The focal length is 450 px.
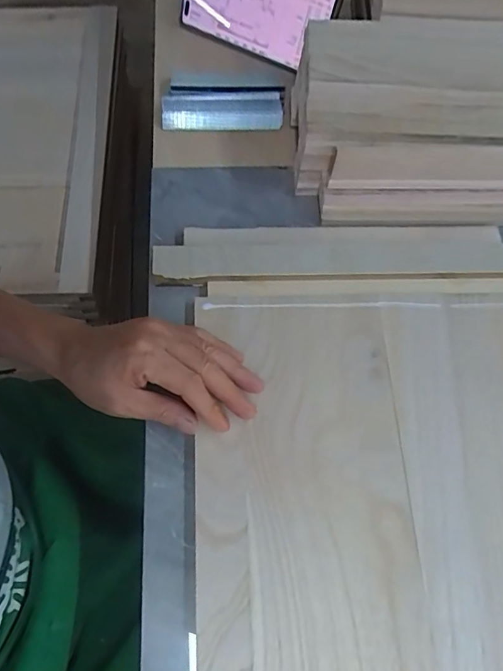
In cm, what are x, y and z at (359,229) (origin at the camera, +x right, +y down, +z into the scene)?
(9.3, -8.7, 42.9)

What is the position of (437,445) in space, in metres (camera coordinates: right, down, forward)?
(0.137, 0.085, 0.336)

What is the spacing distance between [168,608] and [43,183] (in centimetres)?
48.4

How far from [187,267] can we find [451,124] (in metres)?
0.25

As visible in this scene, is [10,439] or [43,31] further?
[43,31]

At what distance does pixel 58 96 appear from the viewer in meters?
0.62

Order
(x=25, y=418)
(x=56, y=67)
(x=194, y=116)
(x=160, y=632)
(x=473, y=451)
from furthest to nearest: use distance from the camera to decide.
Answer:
(x=56, y=67)
(x=194, y=116)
(x=25, y=418)
(x=473, y=451)
(x=160, y=632)

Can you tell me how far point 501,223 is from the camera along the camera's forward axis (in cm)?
44.8

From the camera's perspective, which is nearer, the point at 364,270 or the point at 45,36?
the point at 364,270

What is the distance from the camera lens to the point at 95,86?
2.010 feet

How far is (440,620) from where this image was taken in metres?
0.28

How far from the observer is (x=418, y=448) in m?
0.34

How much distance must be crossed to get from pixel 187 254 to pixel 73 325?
0.11 meters

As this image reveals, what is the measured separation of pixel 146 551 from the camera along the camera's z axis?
29.2 cm

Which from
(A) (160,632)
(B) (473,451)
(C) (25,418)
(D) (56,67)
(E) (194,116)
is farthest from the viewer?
(D) (56,67)

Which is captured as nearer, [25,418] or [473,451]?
[473,451]

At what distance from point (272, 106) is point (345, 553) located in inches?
16.42

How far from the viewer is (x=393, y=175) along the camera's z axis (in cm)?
42.3

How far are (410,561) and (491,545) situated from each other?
6.0 centimetres

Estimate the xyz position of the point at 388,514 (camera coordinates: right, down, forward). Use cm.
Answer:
(9.6, 12.8, 30.7)

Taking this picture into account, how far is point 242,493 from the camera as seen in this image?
312 millimetres

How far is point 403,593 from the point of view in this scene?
281 mm

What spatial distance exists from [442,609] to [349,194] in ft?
1.09
